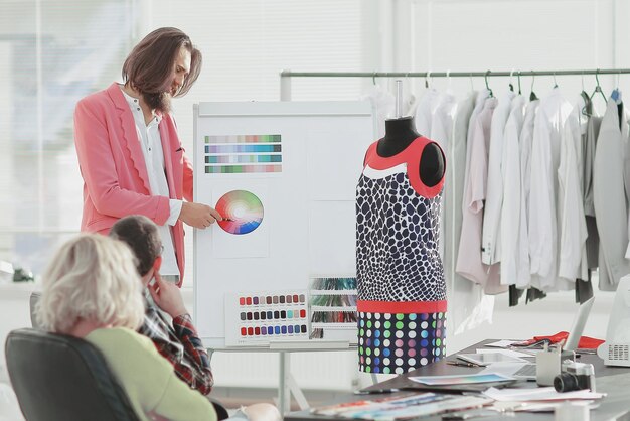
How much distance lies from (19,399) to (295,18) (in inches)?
197

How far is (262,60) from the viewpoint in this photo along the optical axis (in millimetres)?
8073

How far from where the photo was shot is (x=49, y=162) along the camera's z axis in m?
8.35

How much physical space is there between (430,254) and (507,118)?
6.53 feet

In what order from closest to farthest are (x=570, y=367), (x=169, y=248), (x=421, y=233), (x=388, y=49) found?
(x=570, y=367) < (x=421, y=233) < (x=169, y=248) < (x=388, y=49)

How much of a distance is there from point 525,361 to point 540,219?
7.46ft

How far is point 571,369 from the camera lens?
10.6ft

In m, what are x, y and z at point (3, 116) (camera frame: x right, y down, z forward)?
(-1.78, -0.54, 8.42)

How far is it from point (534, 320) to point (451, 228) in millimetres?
1328

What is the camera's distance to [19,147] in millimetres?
8388

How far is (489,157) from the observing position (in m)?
6.32

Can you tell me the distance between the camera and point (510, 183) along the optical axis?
20.4ft

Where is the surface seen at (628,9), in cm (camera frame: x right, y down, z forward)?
(156, -100, 734)

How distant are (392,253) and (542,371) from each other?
1145 mm

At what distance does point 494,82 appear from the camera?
7.62 m

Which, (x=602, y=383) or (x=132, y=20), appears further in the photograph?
(x=132, y=20)

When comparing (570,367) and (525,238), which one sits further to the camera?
(525,238)

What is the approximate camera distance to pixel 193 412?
124 inches

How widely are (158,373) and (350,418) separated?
19.1 inches

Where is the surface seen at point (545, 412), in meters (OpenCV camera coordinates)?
(0.46, 0.41, 2.96)

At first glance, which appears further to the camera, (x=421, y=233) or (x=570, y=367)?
(x=421, y=233)

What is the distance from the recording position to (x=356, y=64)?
7.92 metres

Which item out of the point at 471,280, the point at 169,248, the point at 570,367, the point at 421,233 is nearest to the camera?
the point at 570,367
